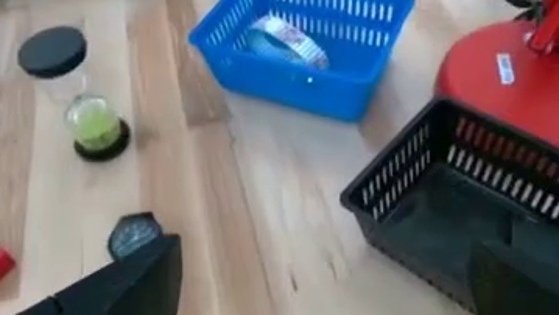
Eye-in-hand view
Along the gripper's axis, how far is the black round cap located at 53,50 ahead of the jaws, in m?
0.250 meters

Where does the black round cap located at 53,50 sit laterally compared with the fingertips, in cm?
left by 16.2 centimeters

